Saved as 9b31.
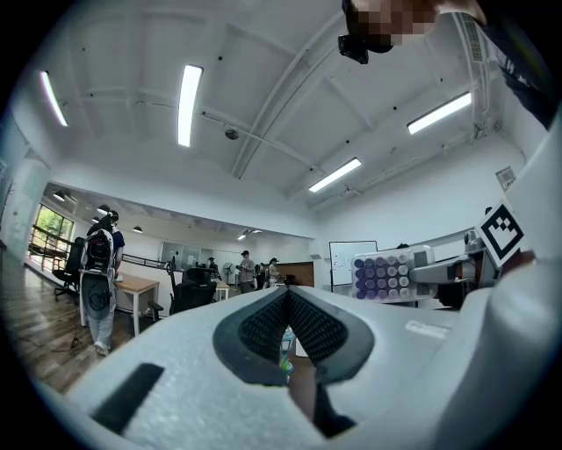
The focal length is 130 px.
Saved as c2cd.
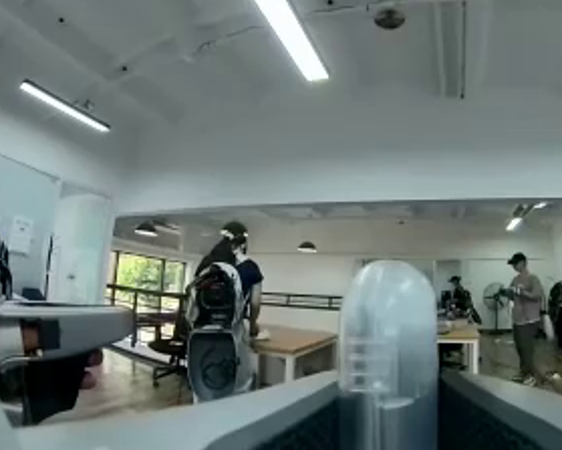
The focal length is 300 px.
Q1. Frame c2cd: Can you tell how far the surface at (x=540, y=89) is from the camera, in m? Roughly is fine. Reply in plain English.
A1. The surface at (x=540, y=89) appears at a camera distance of 2.3 meters.

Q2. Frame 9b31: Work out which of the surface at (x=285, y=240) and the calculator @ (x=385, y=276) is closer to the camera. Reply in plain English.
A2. Depth-wise, of the surface at (x=285, y=240) and the calculator @ (x=385, y=276), the nearer is the calculator @ (x=385, y=276).

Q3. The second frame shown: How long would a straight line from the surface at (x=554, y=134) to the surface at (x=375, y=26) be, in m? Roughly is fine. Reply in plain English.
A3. The distance of the surface at (x=554, y=134) from the surface at (x=375, y=26) is about 2.1 meters.

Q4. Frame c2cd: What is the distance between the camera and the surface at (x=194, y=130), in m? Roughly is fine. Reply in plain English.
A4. The distance from the camera to the surface at (x=194, y=130) is 4.6 meters.

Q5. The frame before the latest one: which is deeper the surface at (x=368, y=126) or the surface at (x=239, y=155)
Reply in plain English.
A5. Of the surface at (x=368, y=126) and the surface at (x=239, y=155), the one sitting further away is the surface at (x=239, y=155).

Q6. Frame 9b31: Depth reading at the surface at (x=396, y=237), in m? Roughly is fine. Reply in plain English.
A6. The range from the camera to the surface at (x=396, y=237) is 2.3 meters.

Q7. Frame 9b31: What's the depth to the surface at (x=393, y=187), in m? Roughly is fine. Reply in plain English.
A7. Looking through the camera, the surface at (x=393, y=187) is about 2.5 meters away.

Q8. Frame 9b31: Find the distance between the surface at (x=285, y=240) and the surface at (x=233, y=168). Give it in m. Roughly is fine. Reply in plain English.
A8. The real-world distance between the surface at (x=285, y=240) and the surface at (x=233, y=168) is approximately 3.8 meters.

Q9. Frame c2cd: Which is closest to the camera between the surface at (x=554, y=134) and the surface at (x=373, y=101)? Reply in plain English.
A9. Measured from the camera, the closer of the surface at (x=554, y=134) and the surface at (x=373, y=101) is the surface at (x=554, y=134).

